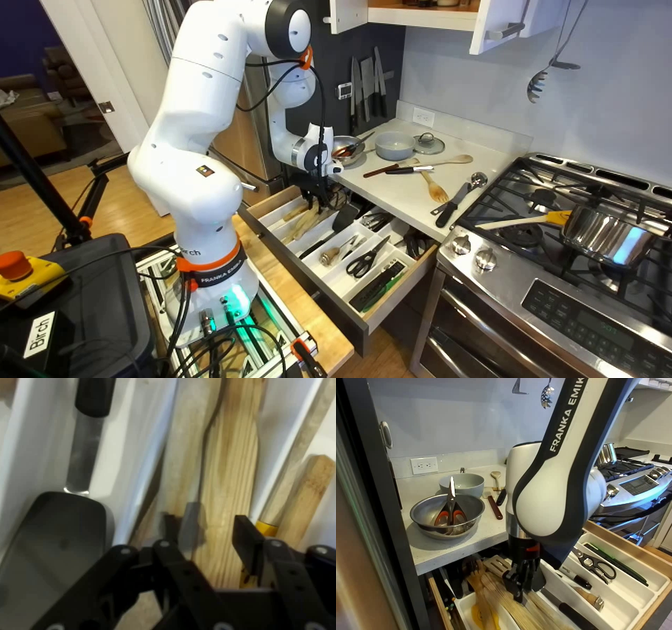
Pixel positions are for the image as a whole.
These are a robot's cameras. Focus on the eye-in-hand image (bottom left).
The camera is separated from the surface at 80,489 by 24.6 centimetres.
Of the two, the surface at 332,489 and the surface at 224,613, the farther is the surface at 332,489.
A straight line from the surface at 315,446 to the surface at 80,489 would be 22.5 centimetres long.
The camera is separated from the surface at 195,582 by 9.1 centimetres.
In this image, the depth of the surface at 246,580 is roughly 20.1 centimetres.
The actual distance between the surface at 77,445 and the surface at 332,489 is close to 24.1 centimetres.
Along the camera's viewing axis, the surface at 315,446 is 24.3 centimetres out.
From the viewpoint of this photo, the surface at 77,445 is 23.4 centimetres away.
